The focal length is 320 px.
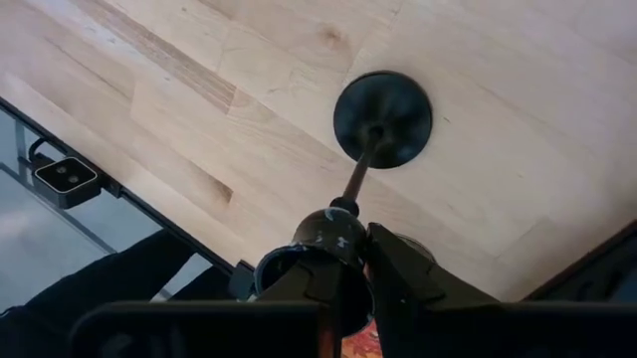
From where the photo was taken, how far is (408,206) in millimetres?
260

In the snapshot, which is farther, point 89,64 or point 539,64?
point 89,64

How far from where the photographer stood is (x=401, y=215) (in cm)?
26.6

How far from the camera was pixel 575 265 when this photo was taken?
0.744 feet

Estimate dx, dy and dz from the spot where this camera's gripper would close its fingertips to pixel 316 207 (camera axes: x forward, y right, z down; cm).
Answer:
(18.6, -1.5, 0.5)

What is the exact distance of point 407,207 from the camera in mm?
261

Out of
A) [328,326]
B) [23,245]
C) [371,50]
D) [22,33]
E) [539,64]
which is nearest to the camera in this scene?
[328,326]

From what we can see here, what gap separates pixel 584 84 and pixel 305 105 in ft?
0.60

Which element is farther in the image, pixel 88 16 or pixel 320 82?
pixel 88 16

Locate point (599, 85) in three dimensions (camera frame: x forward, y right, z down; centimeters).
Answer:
(18.4, 16.2, -5.6)

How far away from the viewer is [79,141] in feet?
1.27

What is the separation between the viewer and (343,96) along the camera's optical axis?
0.23 metres

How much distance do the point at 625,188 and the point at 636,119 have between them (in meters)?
0.04

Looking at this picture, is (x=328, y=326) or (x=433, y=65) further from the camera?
(x=433, y=65)

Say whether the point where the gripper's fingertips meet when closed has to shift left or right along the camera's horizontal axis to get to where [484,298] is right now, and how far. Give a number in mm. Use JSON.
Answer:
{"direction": "right", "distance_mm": 20}

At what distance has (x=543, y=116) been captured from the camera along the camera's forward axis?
20.0cm

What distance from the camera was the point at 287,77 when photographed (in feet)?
0.83

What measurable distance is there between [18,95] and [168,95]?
249 millimetres

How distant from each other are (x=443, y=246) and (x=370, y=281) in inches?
7.69

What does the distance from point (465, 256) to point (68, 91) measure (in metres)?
0.45

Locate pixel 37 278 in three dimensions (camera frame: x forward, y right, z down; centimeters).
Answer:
(303.1, -272.1, 93.2)

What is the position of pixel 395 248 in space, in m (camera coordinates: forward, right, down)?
(0.083, 0.019, 0.017)

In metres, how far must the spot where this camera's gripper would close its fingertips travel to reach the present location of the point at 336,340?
0.05

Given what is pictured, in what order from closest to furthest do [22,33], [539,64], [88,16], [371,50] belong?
1. [539,64]
2. [371,50]
3. [88,16]
4. [22,33]

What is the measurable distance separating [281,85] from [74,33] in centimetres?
23.6

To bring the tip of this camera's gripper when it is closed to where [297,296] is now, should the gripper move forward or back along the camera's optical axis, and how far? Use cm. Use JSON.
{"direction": "back", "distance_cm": 5.0}

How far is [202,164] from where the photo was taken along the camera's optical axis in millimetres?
326
